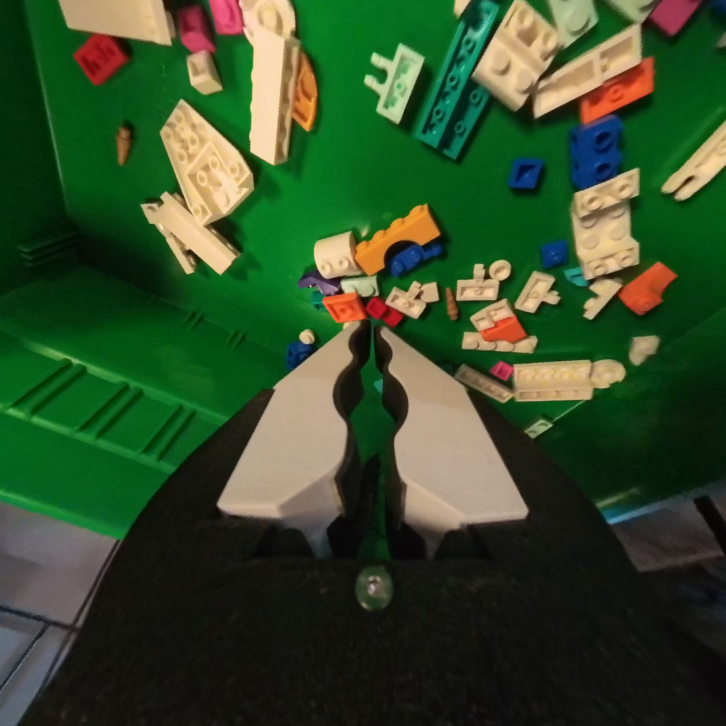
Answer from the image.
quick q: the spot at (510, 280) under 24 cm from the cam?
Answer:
Yes.
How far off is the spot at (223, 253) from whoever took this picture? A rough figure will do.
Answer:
14 cm.
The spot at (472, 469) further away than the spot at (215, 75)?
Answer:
No.
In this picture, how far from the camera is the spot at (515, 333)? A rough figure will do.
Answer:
14 cm.
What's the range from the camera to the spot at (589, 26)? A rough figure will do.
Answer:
8 cm.
